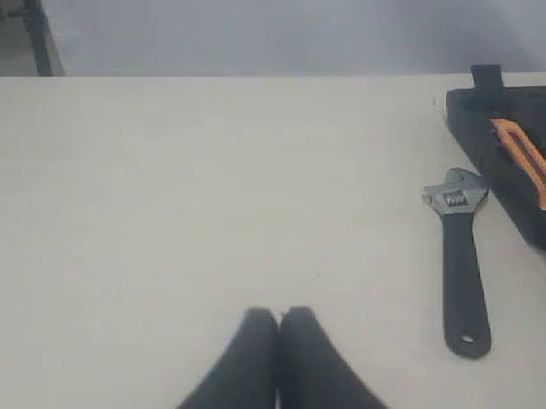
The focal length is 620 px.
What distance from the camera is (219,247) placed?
421mm

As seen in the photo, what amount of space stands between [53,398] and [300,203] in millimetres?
203

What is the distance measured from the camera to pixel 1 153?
0.521 metres

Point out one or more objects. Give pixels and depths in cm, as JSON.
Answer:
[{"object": "wrench", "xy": [463, 266], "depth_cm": 37.9}]

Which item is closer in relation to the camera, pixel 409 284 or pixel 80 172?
pixel 409 284

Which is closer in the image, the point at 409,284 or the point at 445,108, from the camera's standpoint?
the point at 409,284

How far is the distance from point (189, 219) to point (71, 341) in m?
0.116

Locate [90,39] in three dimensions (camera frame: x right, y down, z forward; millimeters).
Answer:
(-215, -194, 740)

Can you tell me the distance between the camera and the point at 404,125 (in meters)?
0.519

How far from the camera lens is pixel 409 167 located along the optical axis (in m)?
0.473

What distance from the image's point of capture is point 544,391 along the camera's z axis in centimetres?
32.2

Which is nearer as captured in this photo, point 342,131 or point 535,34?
point 342,131

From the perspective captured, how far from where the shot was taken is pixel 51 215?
46.0cm

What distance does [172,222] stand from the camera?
17.49 inches

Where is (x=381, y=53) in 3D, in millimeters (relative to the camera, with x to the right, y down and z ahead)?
(124, -172, 709)

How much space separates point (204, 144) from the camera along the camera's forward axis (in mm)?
512

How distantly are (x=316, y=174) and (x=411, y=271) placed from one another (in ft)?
0.387
